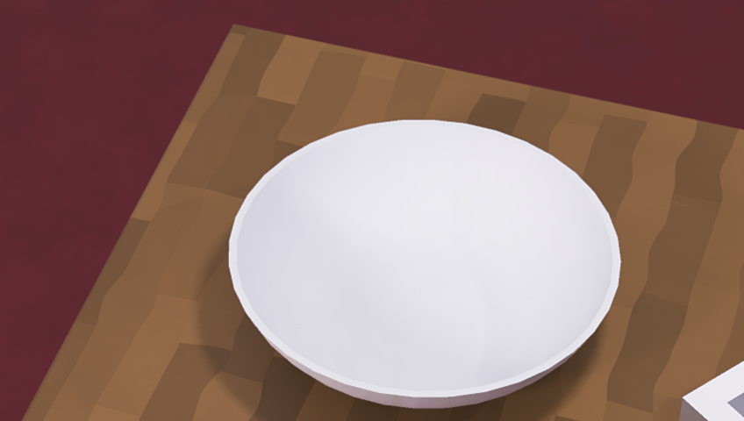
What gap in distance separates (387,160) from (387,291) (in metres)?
0.059

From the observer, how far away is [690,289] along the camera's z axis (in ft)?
3.460

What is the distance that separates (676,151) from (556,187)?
8.7cm

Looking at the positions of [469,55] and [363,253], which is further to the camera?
[469,55]

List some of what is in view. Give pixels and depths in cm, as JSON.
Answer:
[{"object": "bowl", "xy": [424, 262], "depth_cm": 105.8}]

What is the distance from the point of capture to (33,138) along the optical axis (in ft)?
7.461

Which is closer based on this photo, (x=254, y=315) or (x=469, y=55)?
(x=254, y=315)

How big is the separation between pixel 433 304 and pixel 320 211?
0.062 meters

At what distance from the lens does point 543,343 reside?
101.7cm

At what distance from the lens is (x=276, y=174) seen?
104.5cm

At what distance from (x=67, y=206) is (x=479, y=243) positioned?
1189mm

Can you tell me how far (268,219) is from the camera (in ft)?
3.417

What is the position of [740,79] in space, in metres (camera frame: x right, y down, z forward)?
(0.336, -0.120, 2.344)

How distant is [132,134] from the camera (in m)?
2.279

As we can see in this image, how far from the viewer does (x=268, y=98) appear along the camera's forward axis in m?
1.136

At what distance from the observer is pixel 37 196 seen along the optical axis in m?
2.220

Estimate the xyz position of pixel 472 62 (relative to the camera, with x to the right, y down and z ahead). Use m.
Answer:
(0.092, -0.135, 2.356)
